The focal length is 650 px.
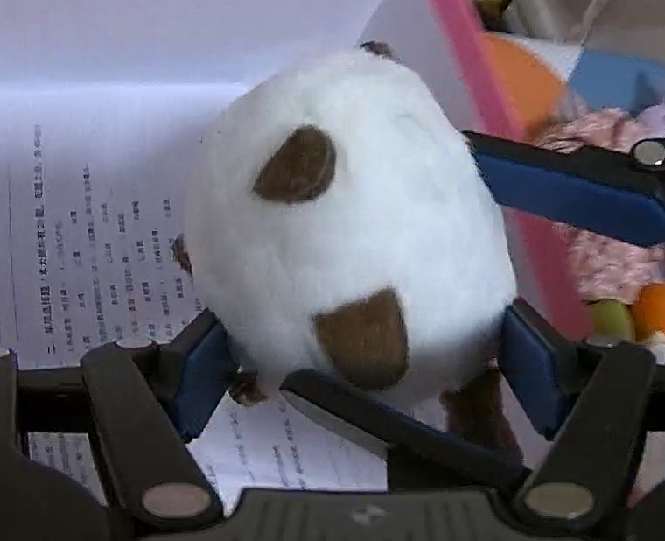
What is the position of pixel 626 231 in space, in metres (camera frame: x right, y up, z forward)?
(0.068, 0.007, 0.141)

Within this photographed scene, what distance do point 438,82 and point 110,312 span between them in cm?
15.3

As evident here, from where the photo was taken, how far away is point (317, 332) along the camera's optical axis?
0.13m

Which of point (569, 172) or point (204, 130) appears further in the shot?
point (204, 130)

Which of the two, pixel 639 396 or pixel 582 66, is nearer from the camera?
pixel 639 396

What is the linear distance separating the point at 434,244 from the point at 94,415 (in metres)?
0.07

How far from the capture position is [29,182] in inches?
9.82

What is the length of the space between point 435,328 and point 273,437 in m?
0.14

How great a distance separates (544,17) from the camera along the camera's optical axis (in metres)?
1.24

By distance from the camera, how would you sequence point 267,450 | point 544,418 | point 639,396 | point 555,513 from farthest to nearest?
1. point 267,450
2. point 544,418
3. point 639,396
4. point 555,513

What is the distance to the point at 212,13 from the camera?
0.24 metres

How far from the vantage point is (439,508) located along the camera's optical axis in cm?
6.3

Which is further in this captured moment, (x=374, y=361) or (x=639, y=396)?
(x=374, y=361)

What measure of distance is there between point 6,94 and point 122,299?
0.348 ft

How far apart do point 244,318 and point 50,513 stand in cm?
7.9

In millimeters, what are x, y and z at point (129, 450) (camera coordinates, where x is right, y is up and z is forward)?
(-24, -22, 74)

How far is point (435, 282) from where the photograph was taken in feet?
0.43

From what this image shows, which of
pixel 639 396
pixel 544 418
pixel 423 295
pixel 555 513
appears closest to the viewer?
pixel 555 513

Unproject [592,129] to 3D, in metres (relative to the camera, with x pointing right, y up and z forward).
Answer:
(0.135, 0.070, 0.315)

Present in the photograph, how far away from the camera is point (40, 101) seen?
0.26 meters

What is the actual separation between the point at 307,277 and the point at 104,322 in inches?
5.59

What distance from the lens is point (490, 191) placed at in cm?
15.8

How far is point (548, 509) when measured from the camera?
0.202ft
